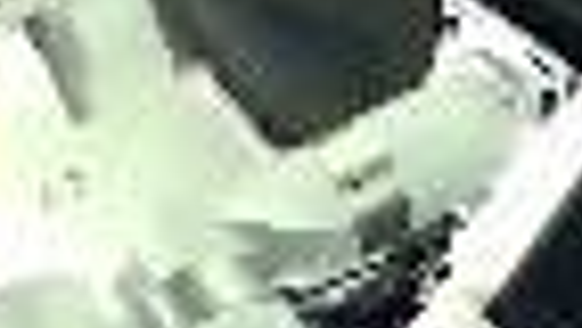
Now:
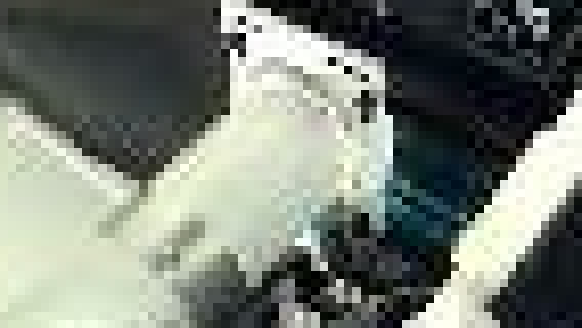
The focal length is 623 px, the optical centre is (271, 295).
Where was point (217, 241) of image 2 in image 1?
[396, 182]
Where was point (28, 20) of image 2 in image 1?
out of view
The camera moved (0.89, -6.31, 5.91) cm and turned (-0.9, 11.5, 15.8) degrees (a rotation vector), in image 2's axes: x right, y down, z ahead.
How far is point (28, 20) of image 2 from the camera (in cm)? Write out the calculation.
Same point in image 1: out of view, so can't triangulate
Estimated depth: about 241.3 cm
